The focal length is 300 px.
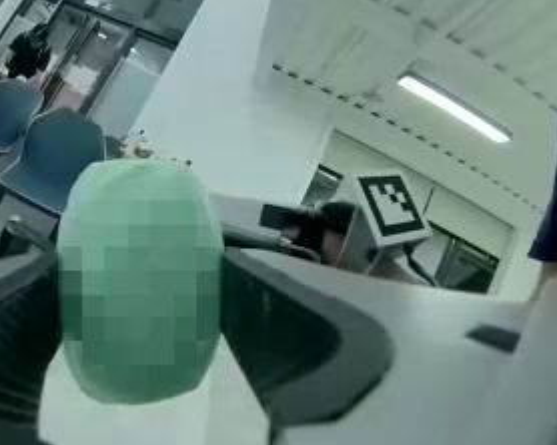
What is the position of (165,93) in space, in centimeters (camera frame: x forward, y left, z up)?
(351.9, 139.9, 164.5)

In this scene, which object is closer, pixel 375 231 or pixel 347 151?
pixel 375 231

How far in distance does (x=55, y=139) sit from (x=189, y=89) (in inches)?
109.18

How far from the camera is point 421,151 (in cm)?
435.4

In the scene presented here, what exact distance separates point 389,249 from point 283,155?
3794mm

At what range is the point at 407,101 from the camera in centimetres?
336.2

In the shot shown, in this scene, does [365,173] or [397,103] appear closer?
[365,173]

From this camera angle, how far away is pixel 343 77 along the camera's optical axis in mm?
3360

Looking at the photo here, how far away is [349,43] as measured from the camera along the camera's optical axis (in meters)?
2.65

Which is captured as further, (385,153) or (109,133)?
(385,153)

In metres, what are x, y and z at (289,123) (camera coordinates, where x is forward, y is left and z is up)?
(3.914, -0.189, 1.234)

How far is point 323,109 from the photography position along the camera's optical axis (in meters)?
3.99

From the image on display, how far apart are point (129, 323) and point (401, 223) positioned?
0.707 feet

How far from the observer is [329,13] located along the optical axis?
2.28 m

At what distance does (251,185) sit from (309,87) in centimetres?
150.7

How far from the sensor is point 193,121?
364.5 centimetres

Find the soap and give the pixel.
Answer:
[139, 281]

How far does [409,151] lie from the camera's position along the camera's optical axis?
4.32 m
